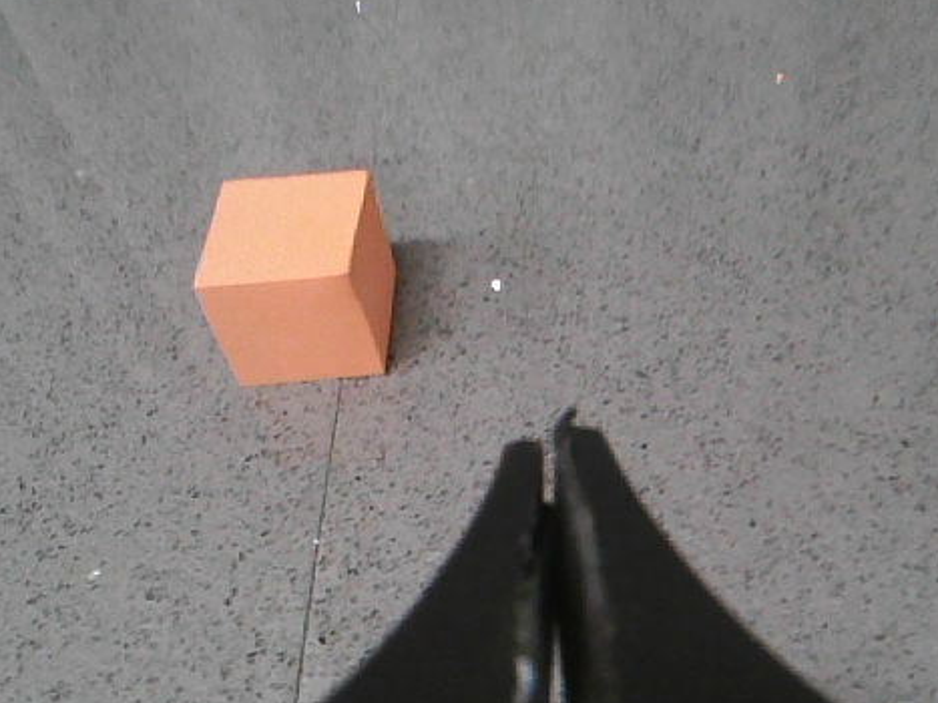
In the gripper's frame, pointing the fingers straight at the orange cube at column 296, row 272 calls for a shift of 9.5 centimeters left and 7.1 centimeters down.
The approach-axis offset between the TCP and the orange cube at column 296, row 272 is 24.3 centimeters.
